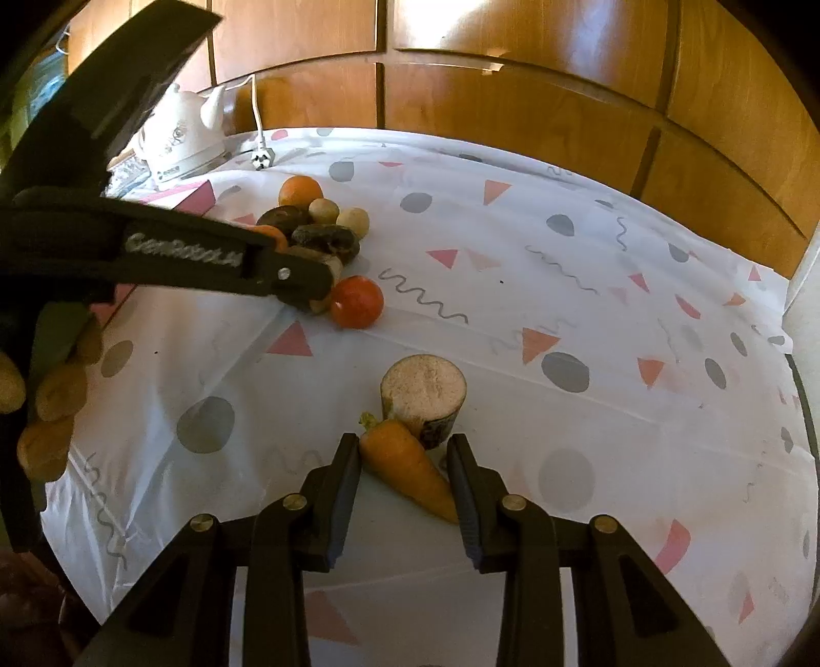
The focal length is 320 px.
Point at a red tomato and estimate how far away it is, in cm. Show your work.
Location: (357, 302)
Edge pixels: (356, 275), (356, 328)
Apparent span = 328 - 275 = 53 px
Physical span: about 2.8 cm
Distance = focal length * physical span / apparent span = 320 * 2.8 / 53 = 16.9 cm
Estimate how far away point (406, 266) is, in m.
0.207
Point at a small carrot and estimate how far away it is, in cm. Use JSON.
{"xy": [397, 457], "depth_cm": 10.7}
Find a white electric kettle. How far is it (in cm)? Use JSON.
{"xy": [180, 137], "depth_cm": 30.9}
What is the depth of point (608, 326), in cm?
18.0
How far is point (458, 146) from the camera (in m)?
0.352
